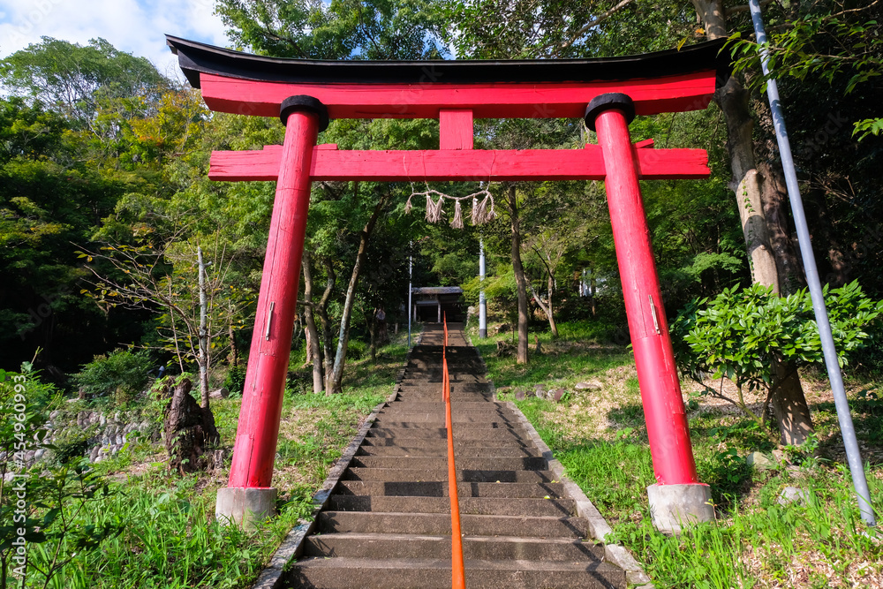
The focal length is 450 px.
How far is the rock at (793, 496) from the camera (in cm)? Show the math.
Edges: (777, 498), (809, 495)
Physical span ≈ 24.4 cm
Span in pixels = sqrt((809 - 777)^2 + (498 - 495)^2) = 32 px
Depth = focal length * physical span / span in pixels = 450 * 24.4 / 32 = 343.1 cm
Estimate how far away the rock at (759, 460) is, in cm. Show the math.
Edges: (748, 455), (775, 468)
Physical span ≈ 29.2 cm
Span in pixels = sqrt((775 - 748)^2 + (468 - 455)^2) = 30 px
Depth = focal length * physical span / span in pixels = 450 * 29.2 / 30 = 438.0 cm
